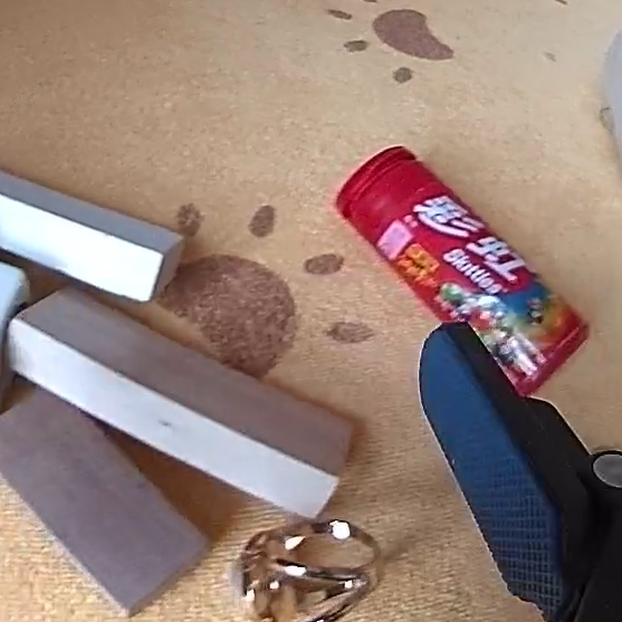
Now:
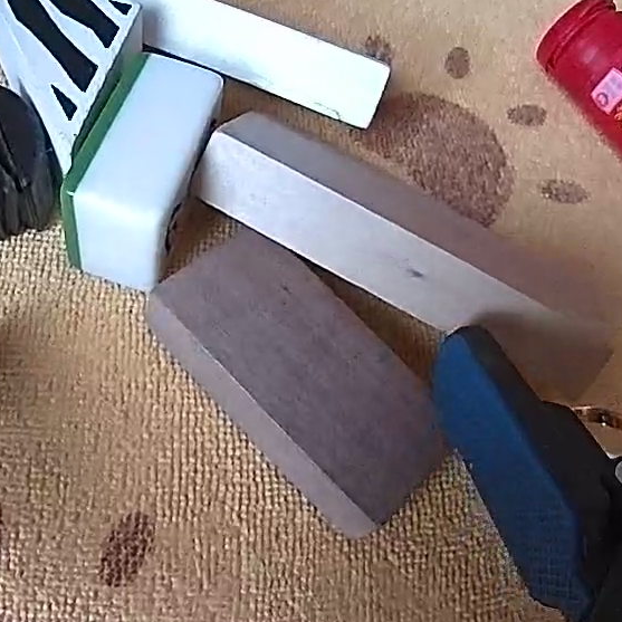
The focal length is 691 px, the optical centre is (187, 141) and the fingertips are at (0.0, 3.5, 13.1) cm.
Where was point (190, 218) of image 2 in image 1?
[11, 377]
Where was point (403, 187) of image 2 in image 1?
[183, 346]
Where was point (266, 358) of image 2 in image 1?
[48, 487]
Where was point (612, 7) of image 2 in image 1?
[407, 157]
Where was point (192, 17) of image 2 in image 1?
[11, 217]
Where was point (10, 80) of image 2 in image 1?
out of view
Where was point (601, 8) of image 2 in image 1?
[394, 161]
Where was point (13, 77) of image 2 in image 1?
out of view
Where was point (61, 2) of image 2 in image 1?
out of view
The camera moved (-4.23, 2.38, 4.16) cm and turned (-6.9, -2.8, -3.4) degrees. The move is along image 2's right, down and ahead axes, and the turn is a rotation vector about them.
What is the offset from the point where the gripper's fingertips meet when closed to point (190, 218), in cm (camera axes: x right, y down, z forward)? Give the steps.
In image 1: (11, 377)
Lens distortion: too large to triangulate
Depth by eye: about 14.0 cm
Right of the camera = (x - centre x) * depth / focal length = (190 - 187) * 14.0 / 691 = 0.1 cm
Down from the camera = (y - centre y) * depth / focal length = (218 - 141) * 14.0 / 691 = 1.6 cm
From the fingertips = (right, down, depth) - fingertips = (0.1, 1.6, 14.0) - (0.0, 3.5, 13.1) = (0.1, -1.9, 0.9) cm
Between the fingers? maybe
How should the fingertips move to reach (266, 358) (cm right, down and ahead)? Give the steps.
In image 1: (48, 487)
Lens distortion: too large to triangulate
Depth by eye: about 11.5 cm
Right of the camera: about 1.4 cm
Down from the camera: about 3.8 cm
From the fingertips = (right, down, depth) - fingertips = (1.4, 3.8, 11.5) - (0.0, 3.5, 13.1) = (1.4, 0.3, -1.6) cm
Between the fingers? yes
